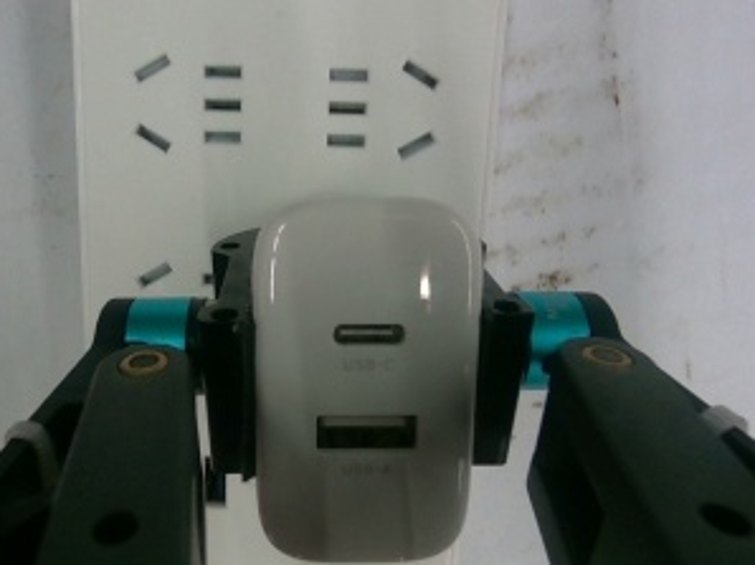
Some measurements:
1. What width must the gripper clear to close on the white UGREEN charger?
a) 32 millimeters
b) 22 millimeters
a)
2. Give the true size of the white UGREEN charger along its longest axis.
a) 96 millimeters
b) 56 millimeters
b)
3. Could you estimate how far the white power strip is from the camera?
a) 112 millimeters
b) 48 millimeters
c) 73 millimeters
a)
